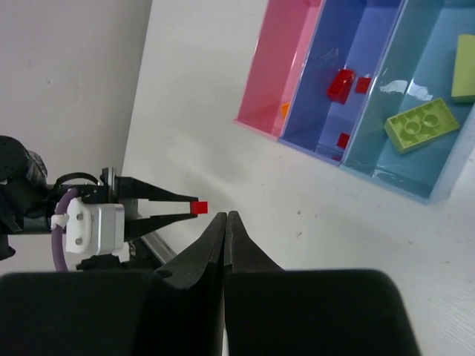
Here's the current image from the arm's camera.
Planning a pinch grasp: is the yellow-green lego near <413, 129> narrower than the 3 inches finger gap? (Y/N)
Y
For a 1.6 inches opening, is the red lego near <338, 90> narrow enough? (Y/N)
Y
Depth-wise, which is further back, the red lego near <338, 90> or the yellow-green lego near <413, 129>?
red lego
